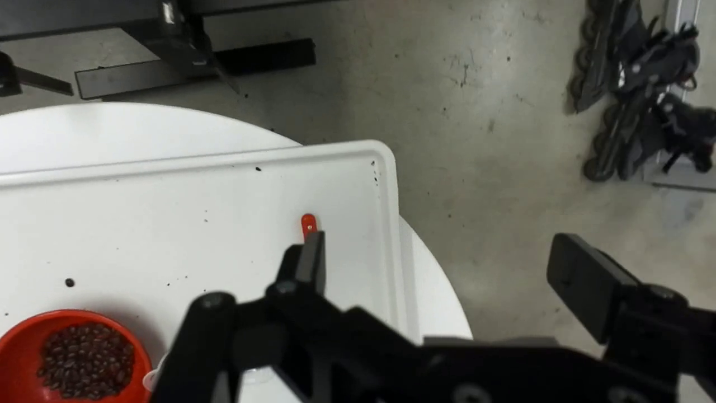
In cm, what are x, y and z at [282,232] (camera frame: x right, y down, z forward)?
(-9.3, 3.7, 50.8)

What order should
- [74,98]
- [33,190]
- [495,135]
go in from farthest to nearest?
1. [495,135]
2. [74,98]
3. [33,190]

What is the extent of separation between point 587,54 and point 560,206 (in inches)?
19.80

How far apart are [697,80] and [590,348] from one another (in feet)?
3.26

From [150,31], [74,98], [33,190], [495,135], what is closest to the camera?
[150,31]

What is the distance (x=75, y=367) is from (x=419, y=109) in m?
1.12

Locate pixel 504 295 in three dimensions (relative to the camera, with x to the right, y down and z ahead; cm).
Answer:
(52.4, 33.2, 146.5)

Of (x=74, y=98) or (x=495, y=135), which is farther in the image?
(x=495, y=135)

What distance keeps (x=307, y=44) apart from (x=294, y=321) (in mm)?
1286

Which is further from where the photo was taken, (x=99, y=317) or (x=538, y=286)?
(x=538, y=286)

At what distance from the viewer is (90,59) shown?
3.975ft

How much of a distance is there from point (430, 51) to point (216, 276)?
108.3cm

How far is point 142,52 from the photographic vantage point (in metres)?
1.23

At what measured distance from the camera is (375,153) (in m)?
0.50

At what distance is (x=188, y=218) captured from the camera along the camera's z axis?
1.613 ft

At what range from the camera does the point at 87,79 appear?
1.19 meters

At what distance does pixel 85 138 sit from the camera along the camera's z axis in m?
0.47

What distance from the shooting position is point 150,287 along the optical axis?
508 millimetres

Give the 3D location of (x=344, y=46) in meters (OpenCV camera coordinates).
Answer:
(-0.041, -0.489, 1.285)

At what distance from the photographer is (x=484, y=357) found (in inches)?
3.61

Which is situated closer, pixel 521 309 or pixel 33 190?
pixel 33 190

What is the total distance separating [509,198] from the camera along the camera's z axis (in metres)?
1.42

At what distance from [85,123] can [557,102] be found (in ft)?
4.54
